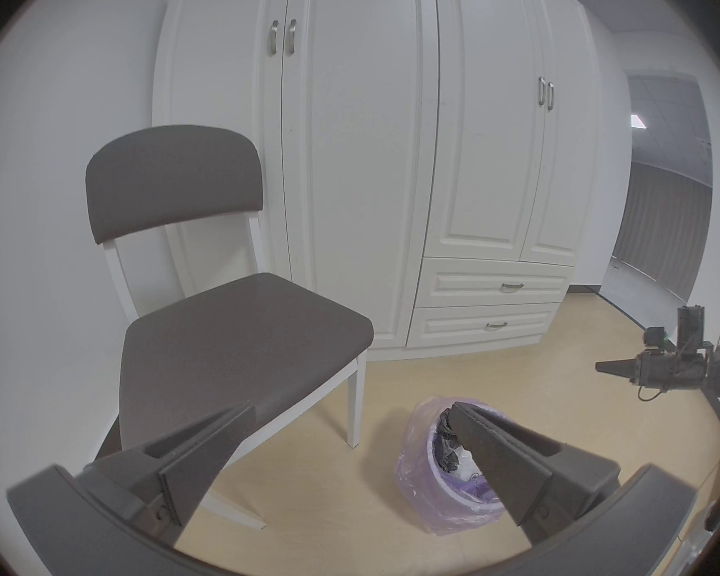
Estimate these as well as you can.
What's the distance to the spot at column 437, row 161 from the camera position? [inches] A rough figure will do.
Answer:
21 inches
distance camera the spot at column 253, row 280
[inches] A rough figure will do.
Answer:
19 inches
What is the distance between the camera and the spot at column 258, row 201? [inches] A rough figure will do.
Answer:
19 inches
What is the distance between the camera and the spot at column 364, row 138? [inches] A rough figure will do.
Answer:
19 inches
